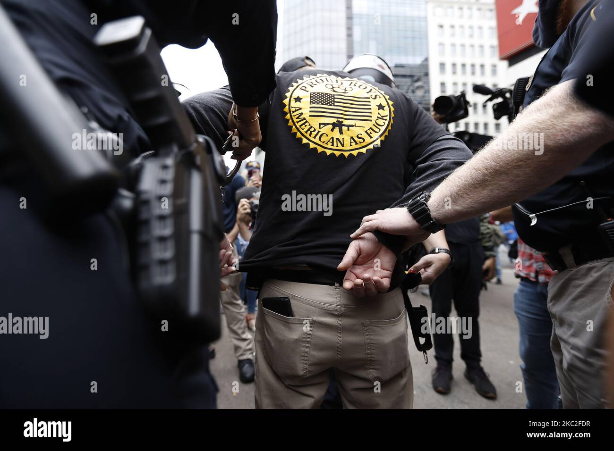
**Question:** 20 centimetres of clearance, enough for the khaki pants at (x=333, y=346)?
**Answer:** No

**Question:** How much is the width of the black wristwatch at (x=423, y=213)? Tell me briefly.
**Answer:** Approximately 4.1 centimetres.

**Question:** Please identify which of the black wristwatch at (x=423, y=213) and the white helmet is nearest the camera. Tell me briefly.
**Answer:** I'd say the black wristwatch.

